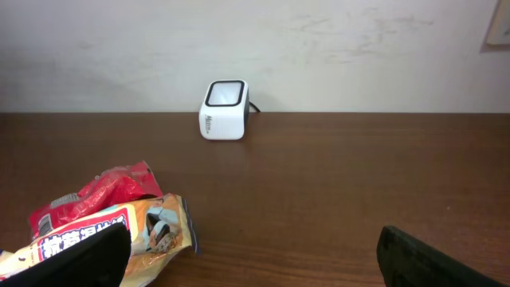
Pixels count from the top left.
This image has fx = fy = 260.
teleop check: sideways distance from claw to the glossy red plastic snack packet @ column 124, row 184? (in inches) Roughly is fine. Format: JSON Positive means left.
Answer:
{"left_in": 7}
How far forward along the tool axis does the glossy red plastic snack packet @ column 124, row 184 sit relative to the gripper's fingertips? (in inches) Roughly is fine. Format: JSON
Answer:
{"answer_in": 8}
